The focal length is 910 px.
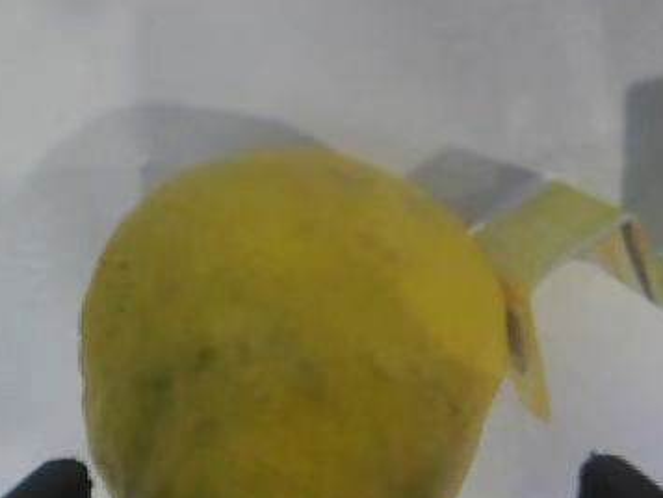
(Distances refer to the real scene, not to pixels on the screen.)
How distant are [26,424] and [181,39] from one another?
0.078 metres

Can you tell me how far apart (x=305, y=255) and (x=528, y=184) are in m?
0.068

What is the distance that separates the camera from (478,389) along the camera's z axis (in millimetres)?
127

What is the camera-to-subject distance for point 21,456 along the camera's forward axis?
17.5cm

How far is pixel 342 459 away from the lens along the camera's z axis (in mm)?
104

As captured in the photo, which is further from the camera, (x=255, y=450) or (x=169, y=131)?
(x=169, y=131)

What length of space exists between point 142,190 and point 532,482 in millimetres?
96

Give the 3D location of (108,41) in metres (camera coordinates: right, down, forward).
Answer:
(-0.039, -0.037, 0.163)

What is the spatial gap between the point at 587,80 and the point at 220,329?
0.093 m

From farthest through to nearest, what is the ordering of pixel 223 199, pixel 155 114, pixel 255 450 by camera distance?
1. pixel 155 114
2. pixel 223 199
3. pixel 255 450

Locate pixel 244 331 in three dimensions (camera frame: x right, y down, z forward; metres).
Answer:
(-0.011, 0.010, 0.112)

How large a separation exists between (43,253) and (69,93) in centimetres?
3.0

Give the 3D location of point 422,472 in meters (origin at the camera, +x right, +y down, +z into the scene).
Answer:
(0.011, 0.027, 0.111)

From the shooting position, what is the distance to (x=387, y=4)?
0.165 meters

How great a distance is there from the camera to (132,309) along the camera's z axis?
0.403 feet

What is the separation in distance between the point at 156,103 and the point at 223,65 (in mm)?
14

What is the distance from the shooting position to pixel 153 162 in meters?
0.167

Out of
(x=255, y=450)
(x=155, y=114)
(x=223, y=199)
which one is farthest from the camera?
(x=155, y=114)

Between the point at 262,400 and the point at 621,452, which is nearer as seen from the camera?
the point at 262,400

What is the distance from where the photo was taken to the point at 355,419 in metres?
0.107

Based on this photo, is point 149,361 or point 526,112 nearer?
point 149,361

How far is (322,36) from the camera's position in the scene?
0.165 m

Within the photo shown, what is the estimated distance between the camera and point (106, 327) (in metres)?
0.126
